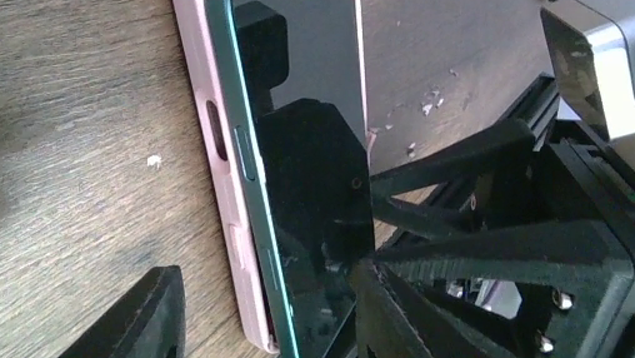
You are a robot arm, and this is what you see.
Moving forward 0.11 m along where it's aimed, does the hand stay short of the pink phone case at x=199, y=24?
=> No
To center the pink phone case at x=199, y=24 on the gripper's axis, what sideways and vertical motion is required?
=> Left 18 mm, then up 41 mm
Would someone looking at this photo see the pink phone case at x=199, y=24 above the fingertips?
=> Yes
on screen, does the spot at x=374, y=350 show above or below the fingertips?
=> Below
